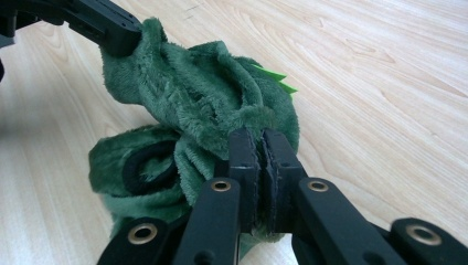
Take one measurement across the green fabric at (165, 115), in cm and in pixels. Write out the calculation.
Real size ≈ 15.1 cm
Endpoints: (89, 159), (257, 64)
Apparent size = √((257 − 89)² + (159 − 64)²) = 193 px
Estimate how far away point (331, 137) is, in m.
0.211
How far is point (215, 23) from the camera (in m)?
0.334
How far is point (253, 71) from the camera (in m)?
0.167
